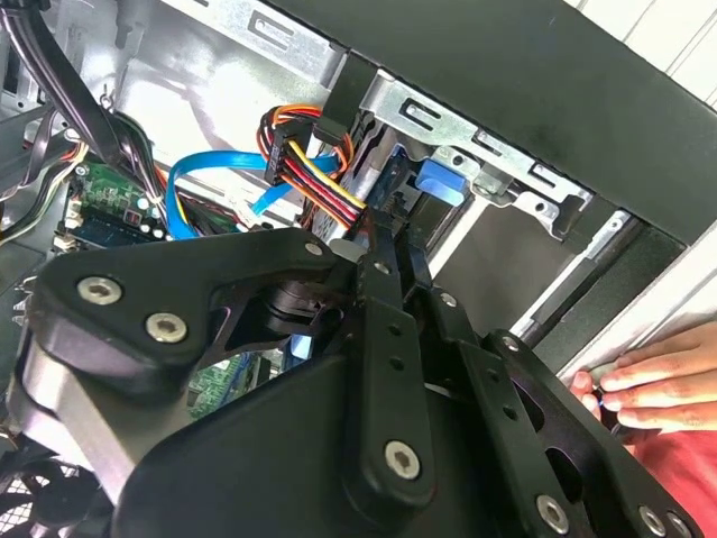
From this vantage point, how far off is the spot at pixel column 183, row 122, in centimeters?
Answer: Estimated at 29.4 centimeters.
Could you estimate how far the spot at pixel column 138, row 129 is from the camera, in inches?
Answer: Maybe 9.2 inches.
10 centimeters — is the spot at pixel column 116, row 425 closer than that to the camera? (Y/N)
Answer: Y.
